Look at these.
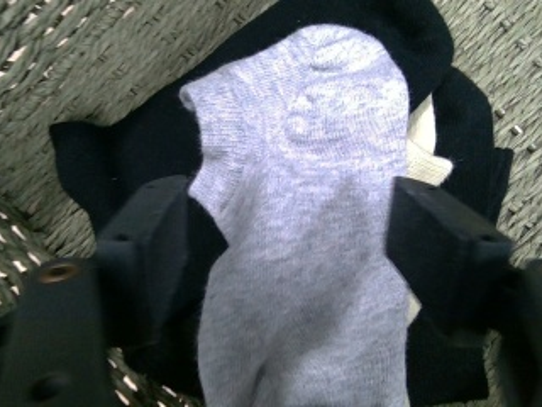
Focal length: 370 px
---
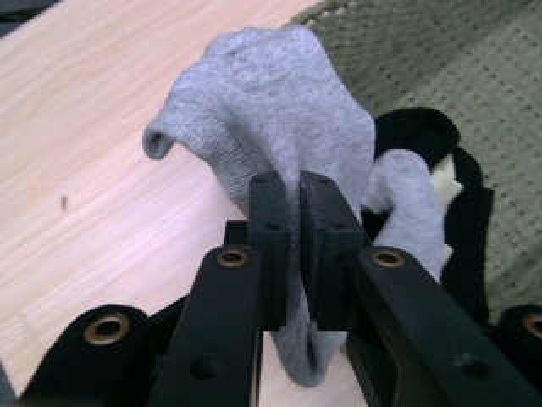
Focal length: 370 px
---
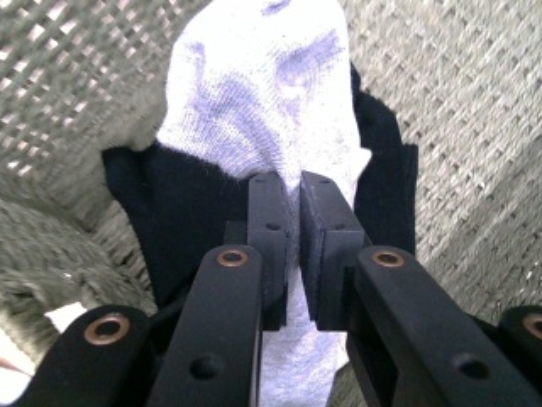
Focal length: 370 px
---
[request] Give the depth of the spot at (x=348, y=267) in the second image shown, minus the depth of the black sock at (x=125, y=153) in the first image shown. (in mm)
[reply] -64 mm.
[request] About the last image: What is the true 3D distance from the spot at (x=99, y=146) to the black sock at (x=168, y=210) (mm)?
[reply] 67 mm.
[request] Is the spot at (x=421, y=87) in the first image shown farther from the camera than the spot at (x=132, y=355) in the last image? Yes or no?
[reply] Yes.
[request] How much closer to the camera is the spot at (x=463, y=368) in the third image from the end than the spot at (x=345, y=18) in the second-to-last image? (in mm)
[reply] 119 mm.
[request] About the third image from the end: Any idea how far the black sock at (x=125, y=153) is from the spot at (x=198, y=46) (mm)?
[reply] 55 mm.
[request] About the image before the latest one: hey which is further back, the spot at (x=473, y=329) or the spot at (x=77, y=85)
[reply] The spot at (x=77, y=85).
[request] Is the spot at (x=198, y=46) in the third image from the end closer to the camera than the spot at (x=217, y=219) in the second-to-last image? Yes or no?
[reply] Yes.
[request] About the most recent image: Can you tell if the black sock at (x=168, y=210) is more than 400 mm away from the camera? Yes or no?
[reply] No.
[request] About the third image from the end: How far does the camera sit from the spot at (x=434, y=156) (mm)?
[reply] 129 mm.
